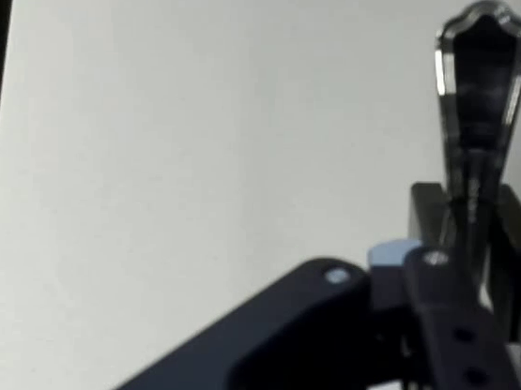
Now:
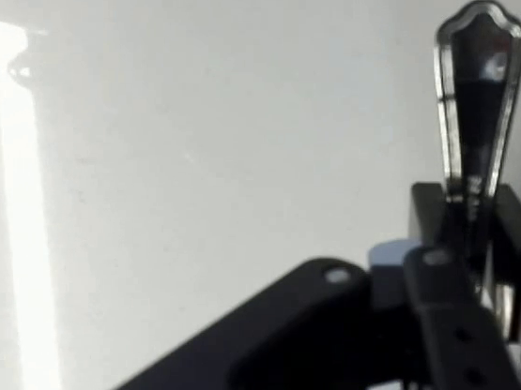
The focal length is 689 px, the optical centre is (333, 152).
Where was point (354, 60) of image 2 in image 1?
[384, 133]
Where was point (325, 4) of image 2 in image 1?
[367, 88]
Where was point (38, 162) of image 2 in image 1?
[113, 170]
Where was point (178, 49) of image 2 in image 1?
[248, 100]
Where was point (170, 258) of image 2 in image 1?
[217, 266]
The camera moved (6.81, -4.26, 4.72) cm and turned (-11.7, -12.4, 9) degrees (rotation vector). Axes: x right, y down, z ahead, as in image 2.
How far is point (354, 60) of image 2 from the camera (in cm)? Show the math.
In image 1: (384, 133)
Lens distortion: small
Corrected for the turn = (384, 133) rotated by (11.7, 12.4, -9) degrees = (527, -35)
Shift in x = 527 - 354 = 173 px
Pixels from centre = 527 - 333 = 194 px
Depth = (focal length · move right - pixels from centre · move ahead) / shift = (689 · 6.81 - 194 · 4.72) / 173 = (4692.09 - 915.68) / 173 = 3776.41 / 173 = 21.8 cm
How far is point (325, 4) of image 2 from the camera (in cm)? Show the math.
In image 1: (367, 88)
Lens distortion: small
Corrected for the turn = (367, 88) rotated by (11.7, 12.4, -9) degrees = (502, -81)
Shift in x = 502 - 325 = 177 px
Pixels from centre = 502 - 333 = 169 px
Depth = (focal length · move right - pixels from centre · move ahead) / shift = (689 · 6.81 - 169 · 4.72) / 177 = (4692.09 - 797.68) / 177 = 3894.41 / 177 = 22.0 cm
